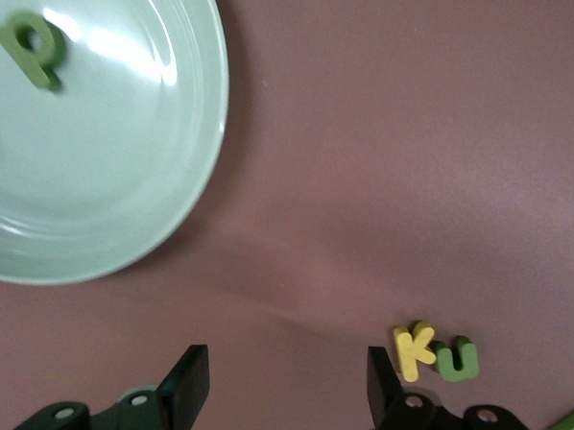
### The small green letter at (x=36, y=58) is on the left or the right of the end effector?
Left.

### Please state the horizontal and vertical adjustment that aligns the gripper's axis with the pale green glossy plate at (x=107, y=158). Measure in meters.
0.096 m left; 0.099 m up.

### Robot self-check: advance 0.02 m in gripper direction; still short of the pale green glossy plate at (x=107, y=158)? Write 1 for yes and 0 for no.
1

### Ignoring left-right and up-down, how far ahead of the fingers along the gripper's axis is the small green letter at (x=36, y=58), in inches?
1.0 in.

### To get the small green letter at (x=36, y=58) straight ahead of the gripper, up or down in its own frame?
Up.

